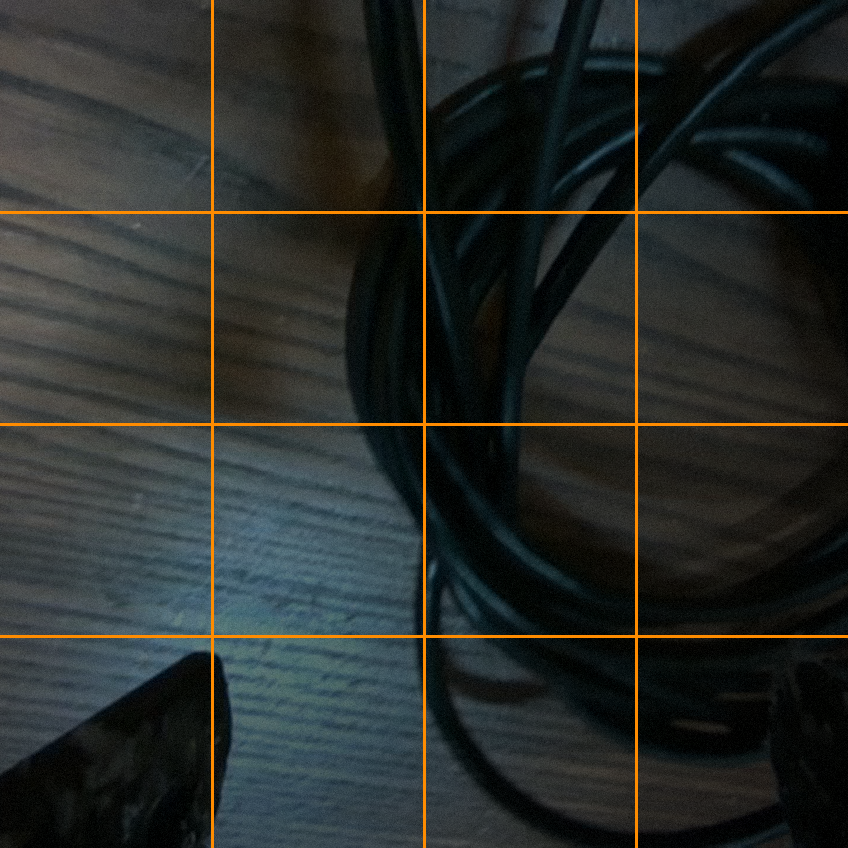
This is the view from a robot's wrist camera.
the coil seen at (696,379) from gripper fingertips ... 6 cm
